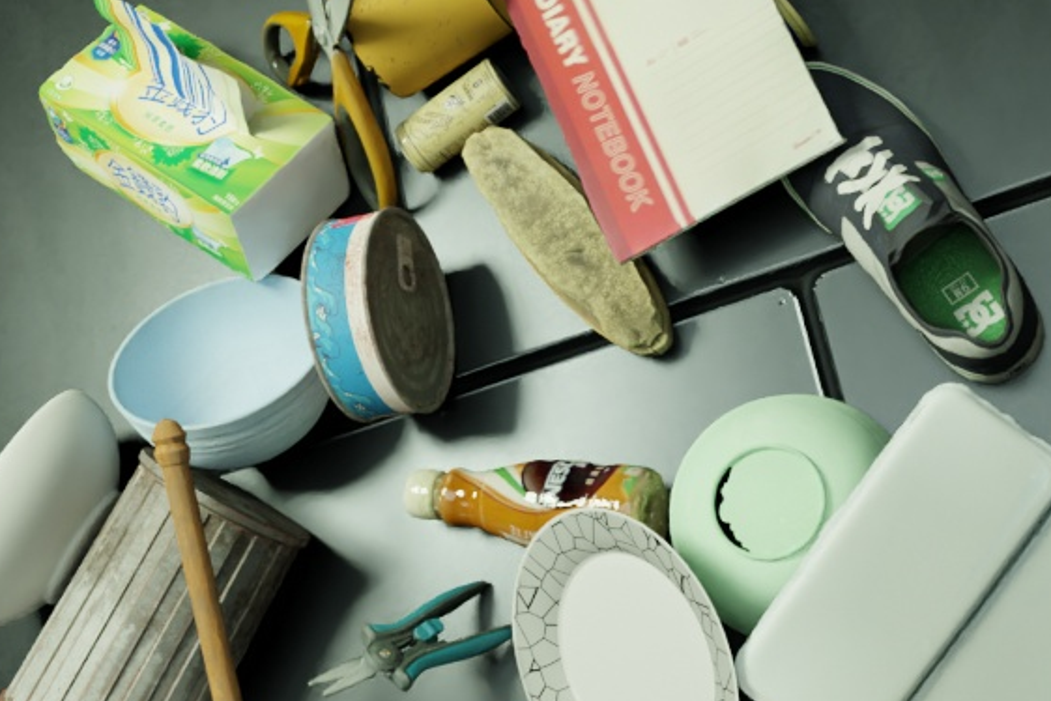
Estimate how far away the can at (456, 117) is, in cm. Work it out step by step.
Endpoints: (403, 157), (503, 80)
Physical span ≈ 8.4 cm
Span in the image = sqrt((503 - 403)^2 + (157 - 80)^2) = 126 px
Focal length ≈ 1720 px
Distance from the camera = focal length * physical span / span in the image = 1720 * 8.4 / 126 = 114.7 cm
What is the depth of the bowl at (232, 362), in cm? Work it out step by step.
Endpoints: (107, 387), (326, 388)
Physical span ≈ 14.4 cm
Span in the image = sqrt((326 - 107)^2 + (388 - 387)^2) = 219 px
Distance from the camera = focal length * physical span / span in the image = 1720 * 14.4 / 219 = 113.1 cm
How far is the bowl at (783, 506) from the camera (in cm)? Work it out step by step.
Endpoints: (872, 418), (723, 623)
Physical span ≈ 14.7 cm
Span in the image = sqrt((872 - 723)^2 + (623 - 418)^2) = 253 px
Distance from the camera = focal length * physical span / span in the image = 1720 * 14.7 / 253 = 99.9 cm
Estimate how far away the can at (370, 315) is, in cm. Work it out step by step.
Endpoints: (379, 209), (378, 419)
Physical span ≈ 13.2 cm
Span in the image = sqrt((379 - 378)^2 + (419 - 209)^2) = 210 px
Distance from the camera = focal length * physical span / span in the image = 1720 * 13.2 / 210 = 108.1 cm
